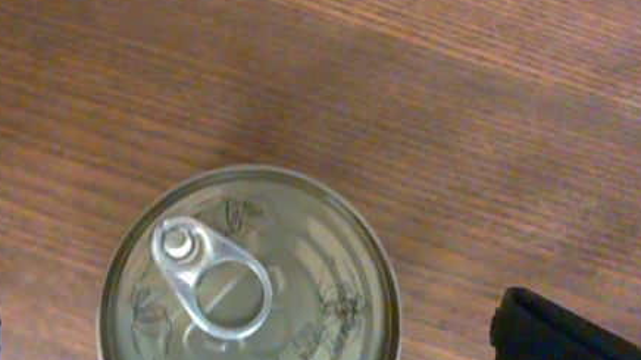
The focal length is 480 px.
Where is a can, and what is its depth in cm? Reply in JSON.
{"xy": [249, 315], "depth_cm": 12.1}
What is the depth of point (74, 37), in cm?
17.2
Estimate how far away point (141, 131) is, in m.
0.166
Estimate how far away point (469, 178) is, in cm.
16.3
